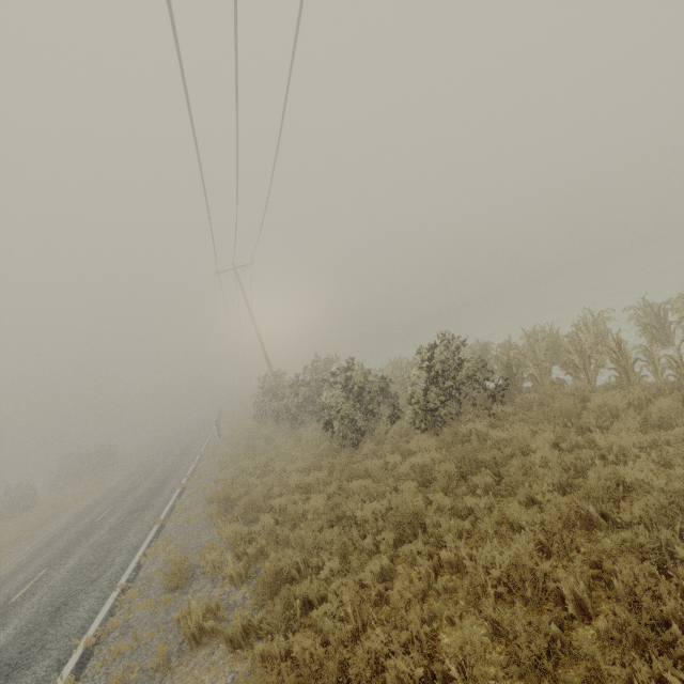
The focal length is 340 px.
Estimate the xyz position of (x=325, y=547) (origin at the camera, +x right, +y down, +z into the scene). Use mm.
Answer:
(-309, 3842, 6387)

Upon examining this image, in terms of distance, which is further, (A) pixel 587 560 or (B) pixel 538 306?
(B) pixel 538 306

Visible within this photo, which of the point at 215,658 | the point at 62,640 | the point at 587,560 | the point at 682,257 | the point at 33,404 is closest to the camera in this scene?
the point at 587,560

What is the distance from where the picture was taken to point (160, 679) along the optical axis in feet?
16.6

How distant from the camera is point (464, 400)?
11.3 m

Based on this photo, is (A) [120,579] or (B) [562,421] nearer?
(B) [562,421]

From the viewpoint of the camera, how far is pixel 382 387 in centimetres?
1241

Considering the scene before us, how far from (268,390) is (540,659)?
22430mm

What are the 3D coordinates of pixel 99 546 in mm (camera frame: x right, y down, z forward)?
(-8162, 6901, 11531)

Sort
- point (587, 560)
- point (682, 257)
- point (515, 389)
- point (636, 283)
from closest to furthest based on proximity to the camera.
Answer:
point (587, 560)
point (515, 389)
point (636, 283)
point (682, 257)

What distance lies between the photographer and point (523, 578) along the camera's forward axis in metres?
4.16

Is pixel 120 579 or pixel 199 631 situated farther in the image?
pixel 120 579

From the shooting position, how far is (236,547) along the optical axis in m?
7.72

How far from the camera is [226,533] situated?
772cm

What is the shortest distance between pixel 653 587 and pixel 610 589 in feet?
2.25

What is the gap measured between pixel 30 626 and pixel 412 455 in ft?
31.6

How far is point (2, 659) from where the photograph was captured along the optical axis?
6836 mm

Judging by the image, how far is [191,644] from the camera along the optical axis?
17.5 ft

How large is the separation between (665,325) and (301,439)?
14.0 metres

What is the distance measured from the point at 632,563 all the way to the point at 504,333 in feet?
78.6

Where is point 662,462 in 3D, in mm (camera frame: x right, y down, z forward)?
(4709, 1769, 5031)
